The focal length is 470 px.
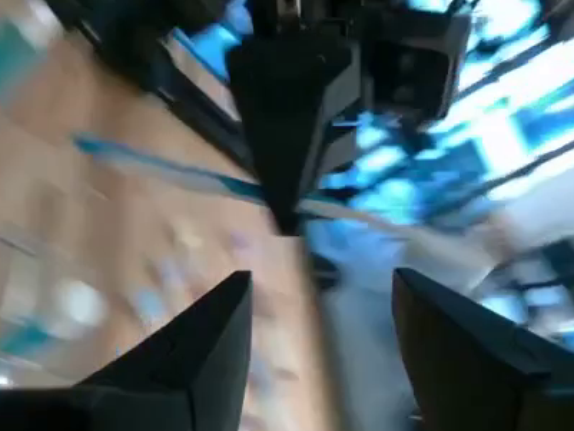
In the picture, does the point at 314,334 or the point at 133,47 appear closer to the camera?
the point at 133,47

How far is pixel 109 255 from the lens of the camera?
39.4 centimetres

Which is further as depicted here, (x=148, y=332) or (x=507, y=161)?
(x=507, y=161)

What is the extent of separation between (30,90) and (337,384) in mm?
474

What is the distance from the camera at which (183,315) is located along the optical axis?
0.080 meters

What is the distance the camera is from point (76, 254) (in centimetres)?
36.6

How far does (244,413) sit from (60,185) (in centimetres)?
26.1

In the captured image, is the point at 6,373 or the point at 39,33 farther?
the point at 39,33

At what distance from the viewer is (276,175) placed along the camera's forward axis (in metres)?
0.168

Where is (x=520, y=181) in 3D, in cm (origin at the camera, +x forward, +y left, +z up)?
(385.3, -194.6, 28.7)

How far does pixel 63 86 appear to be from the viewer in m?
0.452

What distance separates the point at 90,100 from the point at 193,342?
1.540 ft

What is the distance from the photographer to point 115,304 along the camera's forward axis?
37.4 cm

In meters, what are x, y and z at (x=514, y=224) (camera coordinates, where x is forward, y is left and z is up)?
(3.990, -1.962, -0.073)

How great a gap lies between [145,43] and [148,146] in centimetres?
12.4

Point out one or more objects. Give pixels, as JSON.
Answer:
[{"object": "brush", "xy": [155, 165]}]

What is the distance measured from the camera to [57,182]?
38.7 centimetres

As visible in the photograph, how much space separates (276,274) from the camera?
2.018 feet
